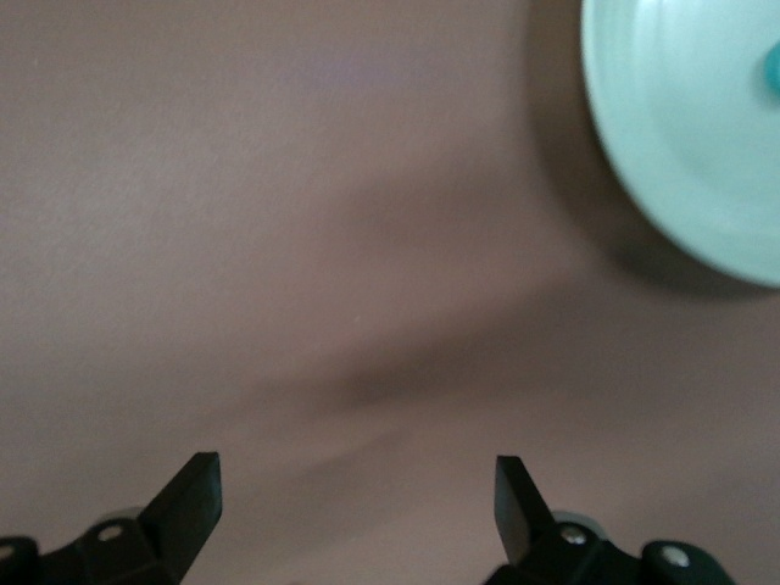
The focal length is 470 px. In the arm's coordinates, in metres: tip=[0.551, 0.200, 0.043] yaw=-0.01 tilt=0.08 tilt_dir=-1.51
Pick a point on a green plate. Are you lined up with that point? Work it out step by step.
Green plate: pixel (684, 72)
Where the gripper would land: (367, 406)
Gap right in the picture ~ 0.124 m
Gap up in the picture ~ 0.137 m
Picture right, in the arm's axes = (cos(yaw), sin(yaw)) = (cos(-0.01), sin(-0.01)) = (1.000, -0.010)
Picture up, in the arm's axes = (-sin(yaw), cos(yaw)) = (0.010, 1.000)
Move = gap right * picture right + gap up * picture up = 0.124 * (1.000, -0.010) + 0.137 * (0.010, 1.000) = (0.125, 0.136) m
Target = tip + move = (0.551, 0.200) + (0.125, 0.136) = (0.676, 0.336) m
Length of the move = sqrt(0.125**2 + 0.136**2) = 0.185 m
Lined up (within 0.02 m)? 0.185 >= 0.02, so no
